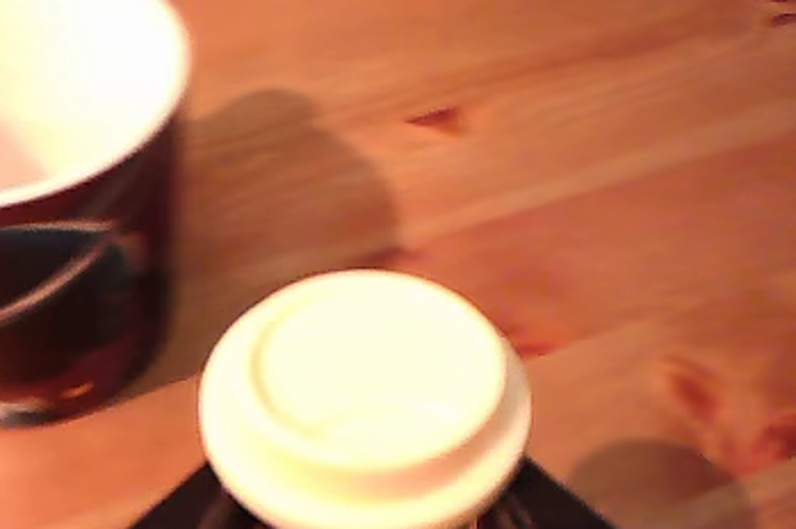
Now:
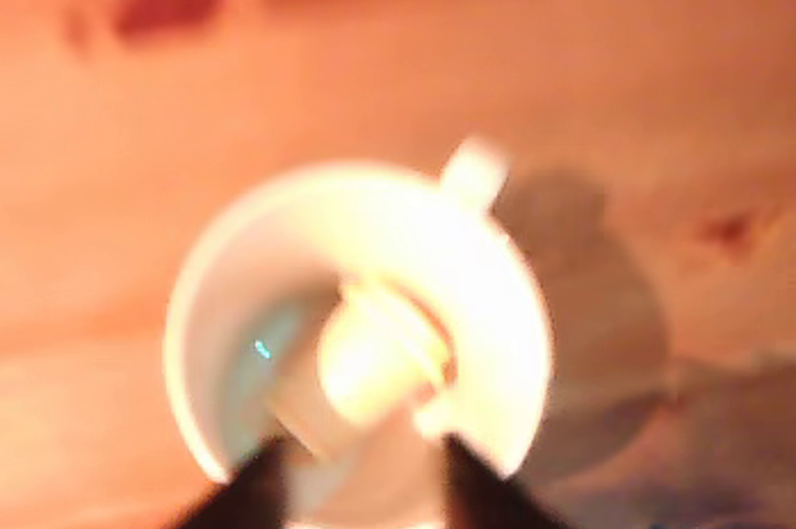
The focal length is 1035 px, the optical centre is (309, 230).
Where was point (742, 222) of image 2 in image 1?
[452, 109]
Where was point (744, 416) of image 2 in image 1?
[487, 254]
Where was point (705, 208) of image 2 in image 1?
[415, 103]
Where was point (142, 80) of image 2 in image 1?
out of view
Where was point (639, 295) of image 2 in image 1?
[361, 173]
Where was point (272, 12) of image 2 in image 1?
out of view
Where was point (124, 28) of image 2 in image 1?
out of view
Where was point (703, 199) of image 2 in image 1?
[412, 97]
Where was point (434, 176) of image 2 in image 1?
hidden
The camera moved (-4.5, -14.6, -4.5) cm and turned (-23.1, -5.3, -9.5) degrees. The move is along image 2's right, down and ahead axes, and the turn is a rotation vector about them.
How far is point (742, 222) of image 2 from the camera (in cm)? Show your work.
Match in image 1: (452, 109)
Lens distortion: small
Without the rotation = (452, 109) rotated by (23.1, 5.3, 9.5) degrees = (639, -327)
Disparity in y = -327 − 222 = -549 px
Pixels from centre = -327 − 230 = -557 px
Depth = (focal length × move down − pixels from centre × move ahead) / disparity = (1035 × (-14.6) − (-557) × (-4.5)) / (-549) = (-15111 − 2506.5) / (-549) = -17617.5 / (-549) = 32.1 cm
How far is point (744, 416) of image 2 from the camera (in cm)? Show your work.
Match in image 1: (487, 254)
Lens distortion: small
Without the rotation = (487, 254) rotated by (23.1, 5.3, 9.5) degrees = (635, -144)
Disparity in y = -144 − 416 = -560 px
Pixels from centre = -144 − 230 = -374 px
Depth = (focal length × move down − pixels from centre × move ahead) / disparity = (1035 × (-14.6) − (-374) × (-4.5)) / (-560) = (-15111 − 1683) / (-560) = -16794 / (-560) = 30.0 cm
